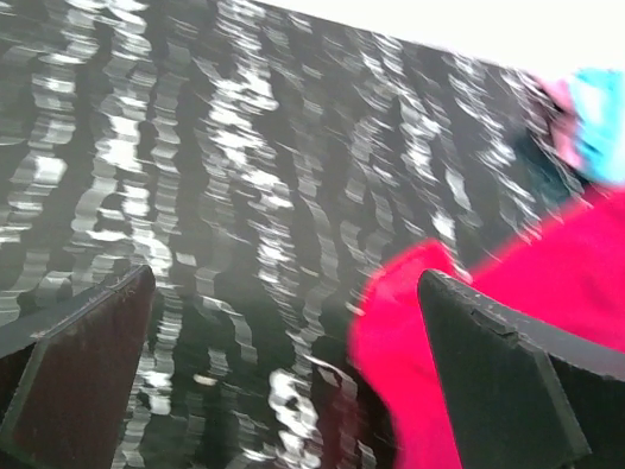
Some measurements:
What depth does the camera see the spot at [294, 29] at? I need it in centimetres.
60.0 centimetres
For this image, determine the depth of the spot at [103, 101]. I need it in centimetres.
41.9 centimetres
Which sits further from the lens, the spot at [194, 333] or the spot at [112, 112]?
the spot at [112, 112]
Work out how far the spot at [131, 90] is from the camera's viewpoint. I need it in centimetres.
43.9 centimetres
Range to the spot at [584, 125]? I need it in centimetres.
63.2 centimetres
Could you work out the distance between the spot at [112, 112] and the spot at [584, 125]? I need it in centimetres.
59.2 centimetres
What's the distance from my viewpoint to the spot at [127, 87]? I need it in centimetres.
43.9 centimetres
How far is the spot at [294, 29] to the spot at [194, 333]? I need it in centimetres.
44.0 centimetres
